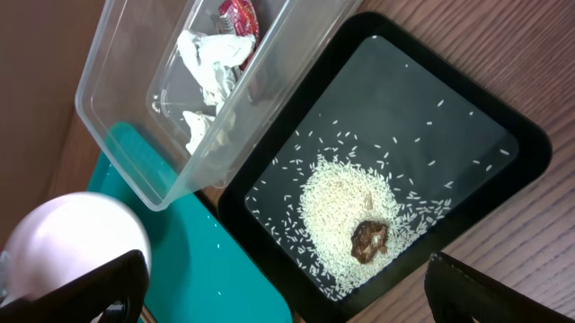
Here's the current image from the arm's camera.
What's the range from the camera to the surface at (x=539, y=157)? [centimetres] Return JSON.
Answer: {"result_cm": 22.2}
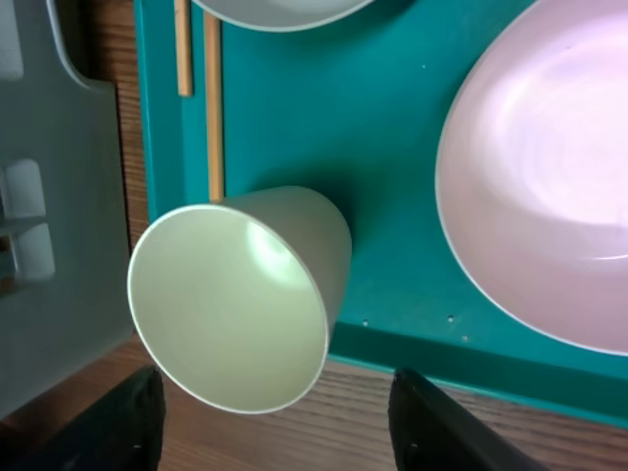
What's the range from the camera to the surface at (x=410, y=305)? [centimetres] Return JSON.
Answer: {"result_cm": 21.3}
